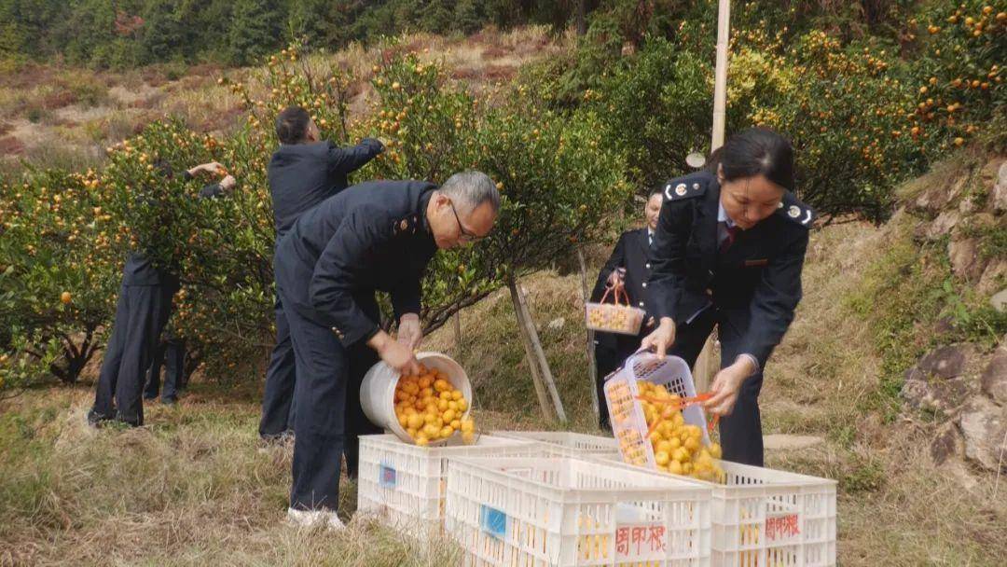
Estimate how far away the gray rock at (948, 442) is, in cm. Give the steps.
Edge pixels: (929, 451), (962, 437)
Actual size ≈ 21.1 cm
Size in the image = √((962 - 929)² + (451 - 437)²) = 36 px
Focal length ≈ 810 px
Depth = focal length × actual size / size in the image = 810 × 21.1 / 36 = 474.8 cm
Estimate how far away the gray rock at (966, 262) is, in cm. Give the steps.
Edge pixels: (969, 237), (969, 282)
Actual size ≈ 32.3 cm
Size in the image = 282 - 237 = 45 px
Depth = focal length × actual size / size in the image = 810 × 32.3 / 45 = 581.4 cm
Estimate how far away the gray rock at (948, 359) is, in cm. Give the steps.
Edge pixels: (917, 362), (969, 362)
Actual size ≈ 33.8 cm
Size in the image = 969 - 917 = 52 px
Depth = focal length × actual size / size in the image = 810 × 33.8 / 52 = 526.5 cm
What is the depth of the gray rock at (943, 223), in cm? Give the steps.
Edge pixels: (956, 210), (930, 239)
Actual size ≈ 31.3 cm
Size in the image = √((956 - 930)² + (239 - 210)²) = 39 px
Depth = focal length × actual size / size in the image = 810 × 31.3 / 39 = 650.1 cm
